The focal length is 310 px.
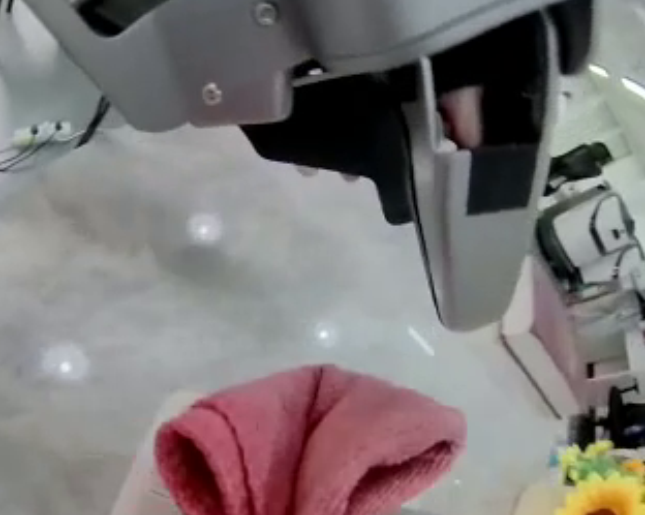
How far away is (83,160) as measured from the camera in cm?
16.9

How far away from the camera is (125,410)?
0.119 m

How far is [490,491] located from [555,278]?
4.117 m

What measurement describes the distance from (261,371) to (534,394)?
0.397m

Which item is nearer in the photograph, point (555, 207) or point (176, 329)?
point (176, 329)

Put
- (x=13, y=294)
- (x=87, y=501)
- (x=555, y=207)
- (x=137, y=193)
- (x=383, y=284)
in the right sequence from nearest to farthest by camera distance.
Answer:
1. (x=87, y=501)
2. (x=13, y=294)
3. (x=137, y=193)
4. (x=383, y=284)
5. (x=555, y=207)

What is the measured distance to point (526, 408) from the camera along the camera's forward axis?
0.328 m

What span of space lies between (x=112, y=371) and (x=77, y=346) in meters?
0.022

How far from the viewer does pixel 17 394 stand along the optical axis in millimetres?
95

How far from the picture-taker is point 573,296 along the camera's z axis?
10.563ft

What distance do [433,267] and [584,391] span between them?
497mm

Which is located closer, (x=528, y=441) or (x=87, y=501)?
(x=87, y=501)

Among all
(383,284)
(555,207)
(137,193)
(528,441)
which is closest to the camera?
(137,193)

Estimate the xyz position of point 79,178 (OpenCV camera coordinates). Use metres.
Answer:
(-0.143, -0.056, 0.162)

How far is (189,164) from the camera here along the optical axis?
0.692ft

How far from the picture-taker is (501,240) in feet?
0.267

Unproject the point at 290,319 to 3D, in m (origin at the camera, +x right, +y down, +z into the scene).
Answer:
(-0.021, 0.039, 0.196)

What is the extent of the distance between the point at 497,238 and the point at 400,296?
7.59 inches

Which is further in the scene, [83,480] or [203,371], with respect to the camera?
[203,371]

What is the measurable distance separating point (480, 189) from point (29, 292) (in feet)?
0.625

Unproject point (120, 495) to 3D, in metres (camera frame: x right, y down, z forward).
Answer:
(-0.089, 0.098, 0.092)

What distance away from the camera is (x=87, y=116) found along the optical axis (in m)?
0.183

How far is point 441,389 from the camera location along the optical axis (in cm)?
24.8
